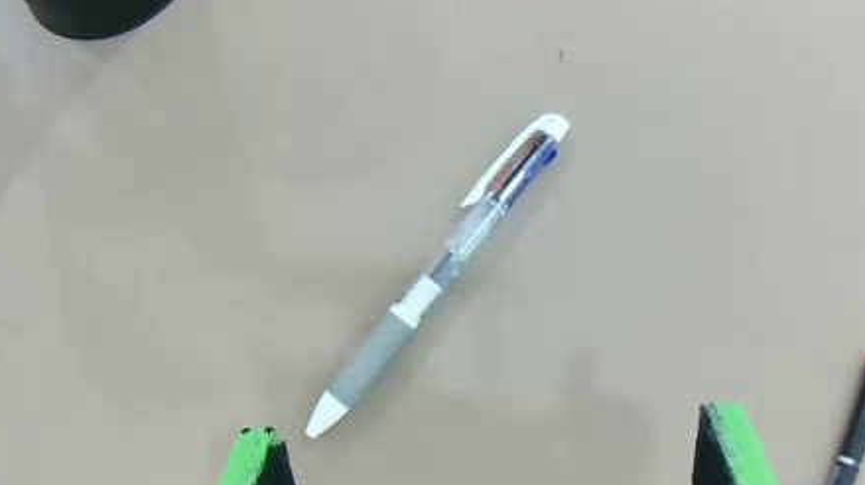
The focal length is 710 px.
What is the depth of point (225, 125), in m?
0.241
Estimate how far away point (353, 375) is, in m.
0.237
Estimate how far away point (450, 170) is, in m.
0.251
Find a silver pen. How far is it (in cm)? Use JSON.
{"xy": [491, 198], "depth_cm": 24.9}
